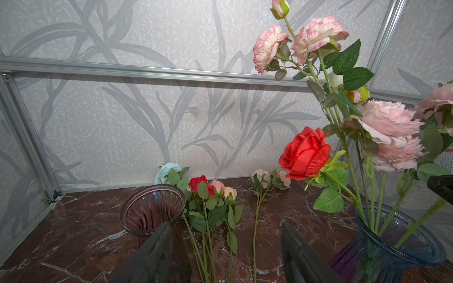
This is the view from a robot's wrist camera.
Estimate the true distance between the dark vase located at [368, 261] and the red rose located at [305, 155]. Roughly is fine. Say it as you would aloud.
Twenty-one centimetres
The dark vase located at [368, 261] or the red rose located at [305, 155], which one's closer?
The red rose
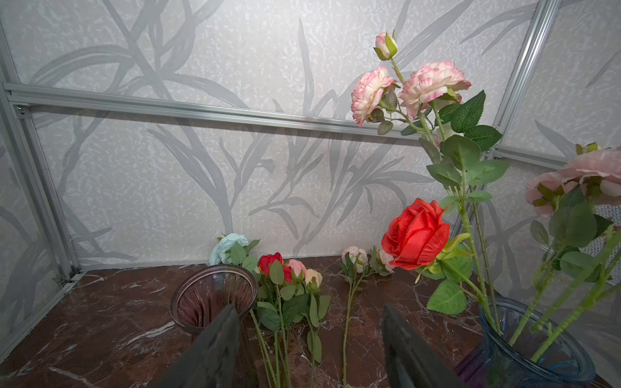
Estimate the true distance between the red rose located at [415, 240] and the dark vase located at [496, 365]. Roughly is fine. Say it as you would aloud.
Nineteen centimetres
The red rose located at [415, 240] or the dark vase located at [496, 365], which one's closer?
The red rose
